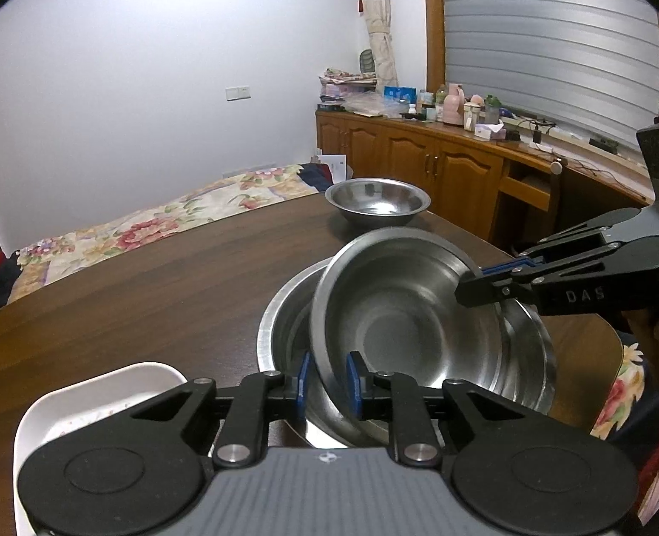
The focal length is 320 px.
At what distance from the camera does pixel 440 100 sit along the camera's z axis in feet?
5.300

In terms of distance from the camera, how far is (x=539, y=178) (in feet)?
3.646

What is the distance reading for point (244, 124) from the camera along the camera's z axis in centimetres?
202.1

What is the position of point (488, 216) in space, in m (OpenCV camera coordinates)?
(0.705, -0.237, 1.276)

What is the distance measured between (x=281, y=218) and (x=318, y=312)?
0.295m

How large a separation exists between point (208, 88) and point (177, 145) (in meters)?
0.433

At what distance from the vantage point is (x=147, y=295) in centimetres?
29.4

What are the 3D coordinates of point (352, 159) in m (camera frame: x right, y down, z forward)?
(0.152, -0.729, 2.057)

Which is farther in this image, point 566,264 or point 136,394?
point 136,394

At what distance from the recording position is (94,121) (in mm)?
1421

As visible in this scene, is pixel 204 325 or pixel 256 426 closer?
pixel 256 426

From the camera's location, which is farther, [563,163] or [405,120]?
[405,120]

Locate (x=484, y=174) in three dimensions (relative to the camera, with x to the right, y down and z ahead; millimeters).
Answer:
(670, -416, 1229)

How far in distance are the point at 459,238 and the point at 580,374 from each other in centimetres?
23.2

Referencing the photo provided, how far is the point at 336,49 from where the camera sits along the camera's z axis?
6.723 ft

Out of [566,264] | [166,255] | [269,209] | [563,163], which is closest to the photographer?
[566,264]

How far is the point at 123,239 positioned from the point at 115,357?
1.026 metres

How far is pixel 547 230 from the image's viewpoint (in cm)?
65.3

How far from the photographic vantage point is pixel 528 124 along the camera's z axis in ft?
4.144

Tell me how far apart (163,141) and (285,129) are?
88.9 centimetres

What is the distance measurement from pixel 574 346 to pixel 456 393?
0.228m

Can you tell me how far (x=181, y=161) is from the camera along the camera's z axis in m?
1.899

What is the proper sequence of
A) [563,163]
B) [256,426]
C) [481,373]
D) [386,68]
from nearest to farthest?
[256,426]
[481,373]
[563,163]
[386,68]
